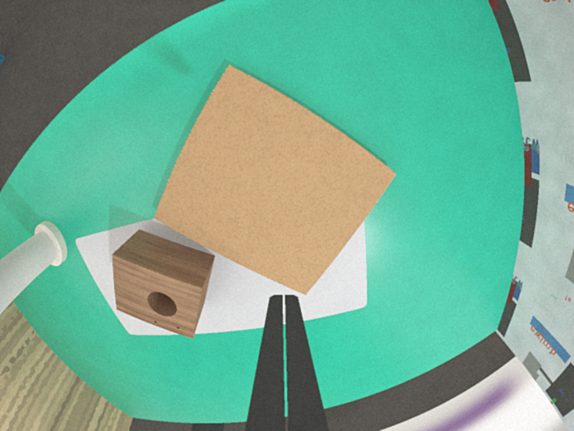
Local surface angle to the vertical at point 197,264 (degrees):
0
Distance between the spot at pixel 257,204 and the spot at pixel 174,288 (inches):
5.8
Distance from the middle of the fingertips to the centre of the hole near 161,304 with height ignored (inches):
8.3
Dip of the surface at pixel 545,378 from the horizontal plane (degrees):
90
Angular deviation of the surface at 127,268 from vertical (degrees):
90
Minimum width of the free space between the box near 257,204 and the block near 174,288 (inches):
0.7
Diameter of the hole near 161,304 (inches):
1.7
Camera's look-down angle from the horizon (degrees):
69
